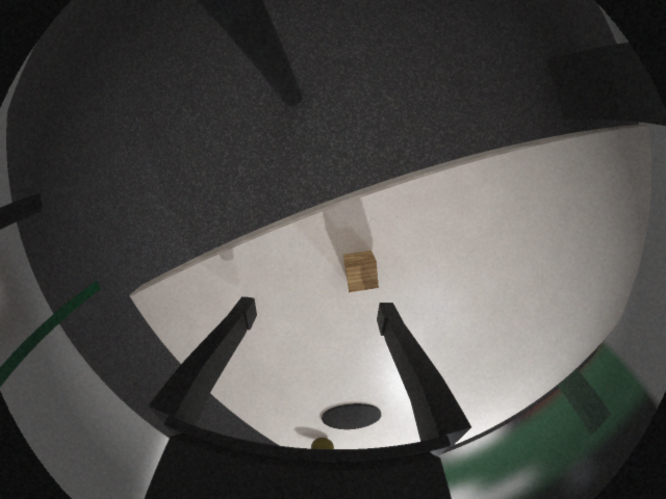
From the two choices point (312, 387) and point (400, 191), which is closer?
point (400, 191)

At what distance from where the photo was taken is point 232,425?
180.7 centimetres

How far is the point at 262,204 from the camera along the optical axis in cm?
96.6

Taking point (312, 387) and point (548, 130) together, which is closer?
point (312, 387)

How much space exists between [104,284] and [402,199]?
2154mm

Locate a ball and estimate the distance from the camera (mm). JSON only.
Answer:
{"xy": [322, 444], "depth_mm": 294}

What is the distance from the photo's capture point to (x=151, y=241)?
1.015m

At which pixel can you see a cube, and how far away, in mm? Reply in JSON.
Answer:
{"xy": [361, 270], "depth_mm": 164}

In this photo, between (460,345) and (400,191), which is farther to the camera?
(460,345)

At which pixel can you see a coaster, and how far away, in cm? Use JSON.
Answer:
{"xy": [351, 416], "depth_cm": 27.8}

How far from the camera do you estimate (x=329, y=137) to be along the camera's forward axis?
86.7 centimetres

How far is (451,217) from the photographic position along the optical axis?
0.569 ft

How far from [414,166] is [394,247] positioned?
2.873ft

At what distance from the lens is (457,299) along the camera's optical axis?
20.5cm

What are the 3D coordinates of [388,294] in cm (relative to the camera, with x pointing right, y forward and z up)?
(5.1, 19.9, -4.2)

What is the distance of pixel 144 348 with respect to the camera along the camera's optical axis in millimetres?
1369

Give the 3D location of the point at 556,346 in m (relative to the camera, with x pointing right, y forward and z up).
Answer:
(0.463, 0.269, -0.202)

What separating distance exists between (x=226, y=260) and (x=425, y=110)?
1.026m

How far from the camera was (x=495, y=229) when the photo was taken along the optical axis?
6.98 inches

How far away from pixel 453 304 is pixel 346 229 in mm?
139
